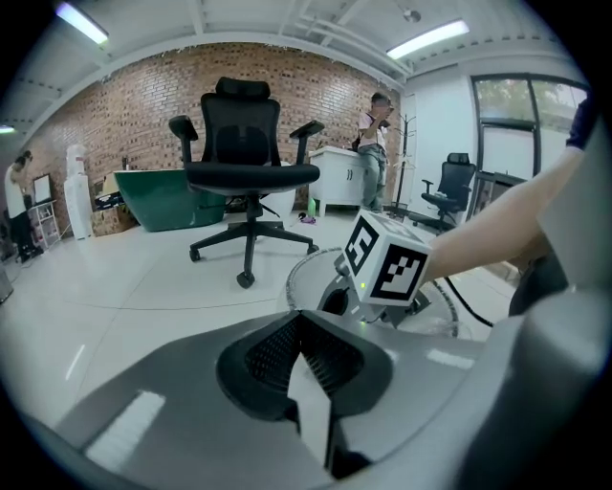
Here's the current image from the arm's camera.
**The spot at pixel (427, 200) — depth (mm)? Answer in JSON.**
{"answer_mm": 1459}

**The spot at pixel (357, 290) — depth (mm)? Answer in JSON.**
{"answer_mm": 134}

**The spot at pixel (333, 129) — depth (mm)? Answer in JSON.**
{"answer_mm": 1736}

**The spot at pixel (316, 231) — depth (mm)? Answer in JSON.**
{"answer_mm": 1218}

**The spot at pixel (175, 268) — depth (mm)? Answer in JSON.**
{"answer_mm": 593}

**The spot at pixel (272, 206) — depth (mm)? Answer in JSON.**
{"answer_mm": 1393}

